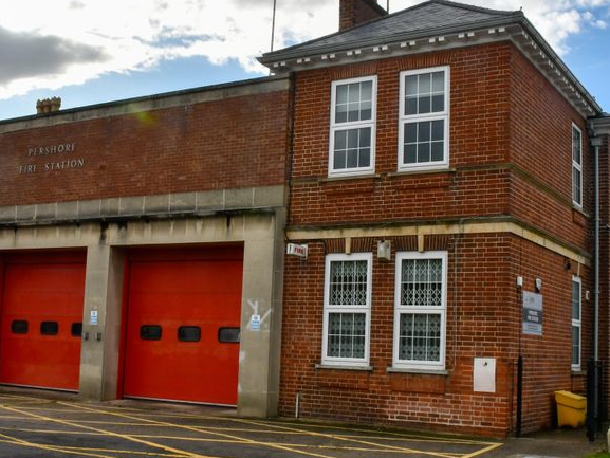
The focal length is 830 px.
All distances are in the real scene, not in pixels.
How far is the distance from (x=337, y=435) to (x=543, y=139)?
24.9 feet

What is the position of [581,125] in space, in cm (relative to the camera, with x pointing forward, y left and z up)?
(2044, -677, 253)

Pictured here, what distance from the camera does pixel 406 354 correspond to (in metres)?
15.6

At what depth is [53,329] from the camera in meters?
21.7

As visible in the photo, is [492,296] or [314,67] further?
[314,67]

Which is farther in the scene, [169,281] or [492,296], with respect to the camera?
[169,281]

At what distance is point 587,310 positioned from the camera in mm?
19976

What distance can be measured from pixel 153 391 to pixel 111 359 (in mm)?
1302

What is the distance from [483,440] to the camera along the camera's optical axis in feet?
46.7

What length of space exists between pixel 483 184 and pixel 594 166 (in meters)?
6.48

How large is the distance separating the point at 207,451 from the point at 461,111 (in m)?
7.87

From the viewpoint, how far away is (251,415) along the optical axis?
55.9ft

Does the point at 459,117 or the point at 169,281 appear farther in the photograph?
the point at 169,281

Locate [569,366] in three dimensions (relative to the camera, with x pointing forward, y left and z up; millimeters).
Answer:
(18417, -5857, -3049)

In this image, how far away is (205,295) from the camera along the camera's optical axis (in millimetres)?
18972

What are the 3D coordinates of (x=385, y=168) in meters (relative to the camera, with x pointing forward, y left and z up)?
(16.43, -1.59, 1.19)

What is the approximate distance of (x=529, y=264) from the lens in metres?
16.0

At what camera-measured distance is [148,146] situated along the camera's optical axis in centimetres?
1994

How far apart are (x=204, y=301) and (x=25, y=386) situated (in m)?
6.62

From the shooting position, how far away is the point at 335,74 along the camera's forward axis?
1734 cm

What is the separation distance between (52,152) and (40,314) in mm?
4349
